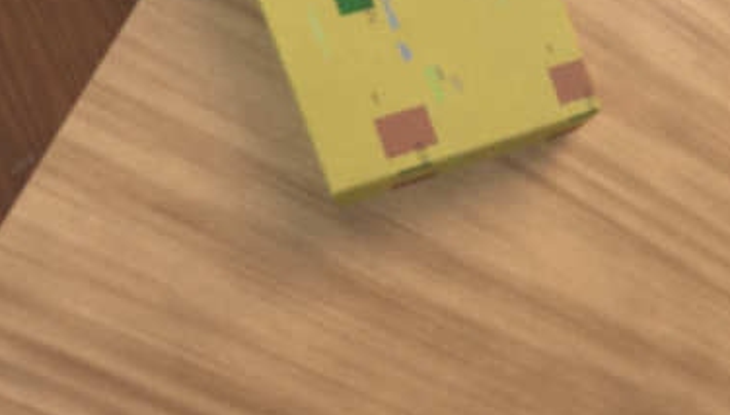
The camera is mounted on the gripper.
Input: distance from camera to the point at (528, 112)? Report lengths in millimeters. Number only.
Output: 160
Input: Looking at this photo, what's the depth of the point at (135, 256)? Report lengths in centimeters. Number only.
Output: 18.1
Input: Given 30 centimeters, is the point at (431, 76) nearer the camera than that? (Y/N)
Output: Y
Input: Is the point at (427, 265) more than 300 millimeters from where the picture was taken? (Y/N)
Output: N
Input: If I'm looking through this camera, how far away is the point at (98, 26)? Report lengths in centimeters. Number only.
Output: 19.2
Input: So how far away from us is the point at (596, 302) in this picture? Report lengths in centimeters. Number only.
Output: 17.5
